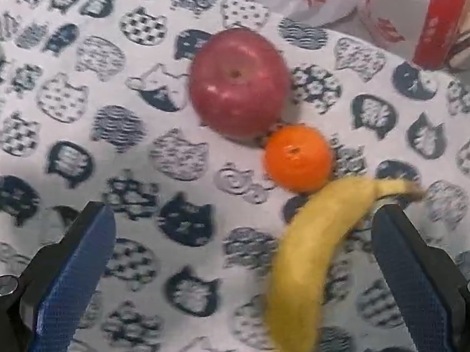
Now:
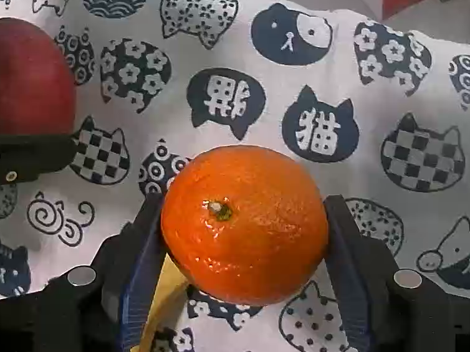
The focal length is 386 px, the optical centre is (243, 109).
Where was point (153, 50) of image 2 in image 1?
[329, 75]
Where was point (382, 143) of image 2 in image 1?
[459, 150]
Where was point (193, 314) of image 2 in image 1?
[348, 250]
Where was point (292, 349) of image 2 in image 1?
hidden
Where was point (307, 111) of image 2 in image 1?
[421, 128]
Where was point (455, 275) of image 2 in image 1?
out of view
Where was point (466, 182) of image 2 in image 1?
out of view
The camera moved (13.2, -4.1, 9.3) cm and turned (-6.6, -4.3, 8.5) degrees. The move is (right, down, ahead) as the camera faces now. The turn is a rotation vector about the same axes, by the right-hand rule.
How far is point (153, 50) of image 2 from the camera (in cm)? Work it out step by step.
Match in image 1: (329, 75)
Lens distortion: small
Without the rotation = (329, 75) rotated by (6.6, 4.3, -8.5) degrees = (352, 13)
Shift in x = 352 - 153 = 199 px
Pixels from centre = 352 - 243 = 109 px
Depth = (focal length * move right - pixels from centre * move ahead) / shift = (386 * 13.2 - 109 * 9.3) / 199 = (5095.2 - 1013.7) / 199 = 4081.5 / 199 = 20.5 cm
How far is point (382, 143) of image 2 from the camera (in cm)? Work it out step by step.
Match in image 1: (459, 150)
Lens distortion: too large to triangulate
Estimated depth ≈ 17.0 cm
